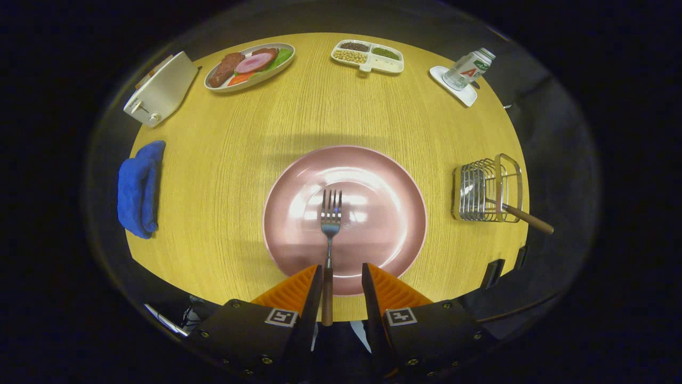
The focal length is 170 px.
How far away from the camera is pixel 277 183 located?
0.19 metres

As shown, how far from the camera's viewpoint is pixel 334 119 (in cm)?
23.6

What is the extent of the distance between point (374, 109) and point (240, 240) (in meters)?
0.30

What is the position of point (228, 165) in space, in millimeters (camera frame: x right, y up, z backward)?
(-167, 56, -208)

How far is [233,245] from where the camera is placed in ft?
0.65

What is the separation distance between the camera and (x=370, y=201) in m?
0.22

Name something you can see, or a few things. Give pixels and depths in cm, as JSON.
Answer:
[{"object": "fork", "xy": [331, 224], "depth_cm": 21.3}, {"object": "plate", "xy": [394, 176], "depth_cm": 21.7}]

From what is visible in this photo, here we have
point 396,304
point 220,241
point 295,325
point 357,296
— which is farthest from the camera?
point 357,296

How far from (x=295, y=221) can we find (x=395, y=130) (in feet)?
0.70

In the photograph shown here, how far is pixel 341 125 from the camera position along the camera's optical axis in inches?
9.33

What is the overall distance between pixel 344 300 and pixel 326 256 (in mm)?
97

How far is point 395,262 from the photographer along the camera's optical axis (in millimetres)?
213

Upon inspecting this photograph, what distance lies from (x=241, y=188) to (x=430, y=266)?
1.029 ft

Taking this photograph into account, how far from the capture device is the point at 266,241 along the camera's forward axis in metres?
0.18

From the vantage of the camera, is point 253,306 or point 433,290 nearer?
point 253,306

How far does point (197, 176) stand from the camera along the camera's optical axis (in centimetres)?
19.8

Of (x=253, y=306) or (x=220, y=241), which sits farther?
(x=220, y=241)

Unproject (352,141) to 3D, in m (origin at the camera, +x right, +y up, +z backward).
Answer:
(0.011, 0.095, -0.237)
